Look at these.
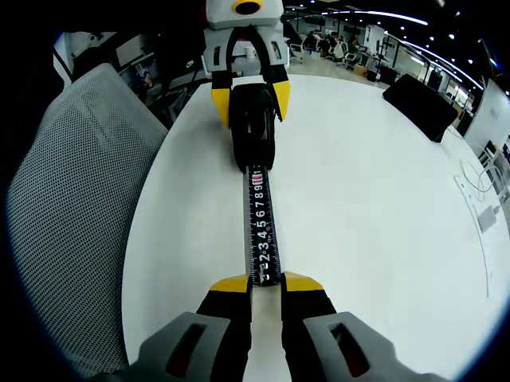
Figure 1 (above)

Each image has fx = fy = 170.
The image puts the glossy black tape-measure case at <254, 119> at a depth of 14.9 cm.
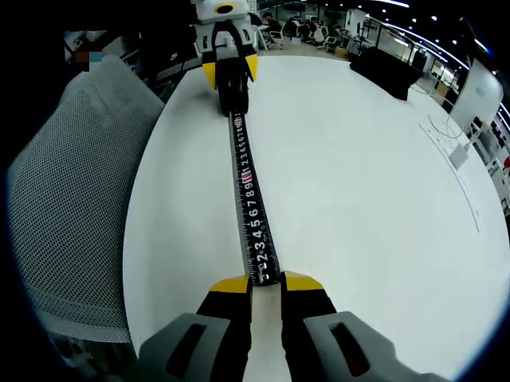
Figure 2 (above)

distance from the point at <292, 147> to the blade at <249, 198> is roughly 9.1 cm
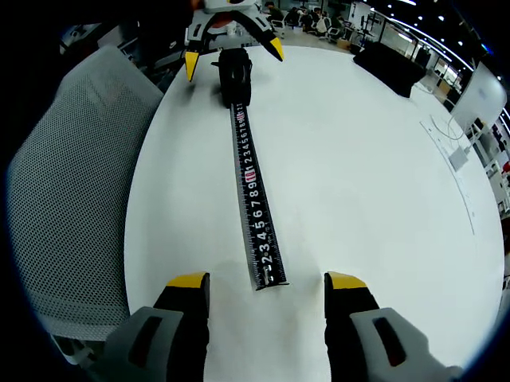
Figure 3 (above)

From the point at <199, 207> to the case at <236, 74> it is 18.0 cm.
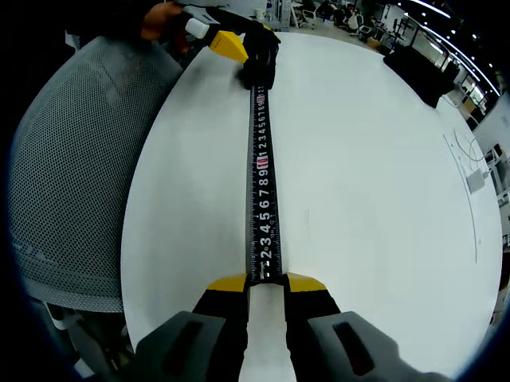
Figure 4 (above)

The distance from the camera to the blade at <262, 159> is 15.3 cm.
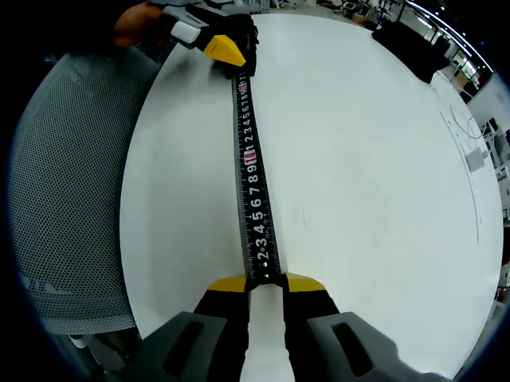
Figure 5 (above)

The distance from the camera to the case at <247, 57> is 15.2 cm.
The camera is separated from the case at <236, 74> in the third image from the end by 18.7 cm.
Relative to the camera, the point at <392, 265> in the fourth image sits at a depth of 12.2 cm.
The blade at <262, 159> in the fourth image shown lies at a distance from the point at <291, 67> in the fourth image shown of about 22.6 cm.
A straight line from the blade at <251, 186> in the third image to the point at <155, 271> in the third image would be 13.0 cm long.
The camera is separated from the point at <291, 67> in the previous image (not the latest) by 24.1 cm.
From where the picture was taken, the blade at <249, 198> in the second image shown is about 15.7 cm away.
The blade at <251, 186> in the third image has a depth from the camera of 15.9 cm.
